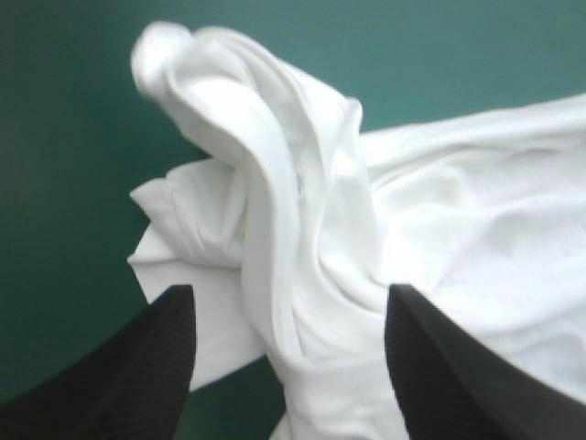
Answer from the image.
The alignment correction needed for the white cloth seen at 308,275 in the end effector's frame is 1 centimetre to the right and 5 centimetres down.
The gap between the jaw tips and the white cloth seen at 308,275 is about 12 centimetres.
